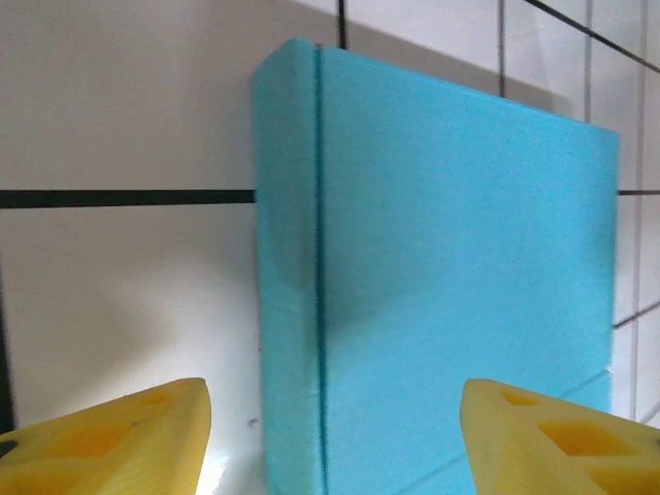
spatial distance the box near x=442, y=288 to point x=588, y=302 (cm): 11.6
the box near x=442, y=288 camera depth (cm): 13.1
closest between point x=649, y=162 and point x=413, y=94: point x=413, y=94
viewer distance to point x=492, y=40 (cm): 19.1
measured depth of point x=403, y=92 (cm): 11.6
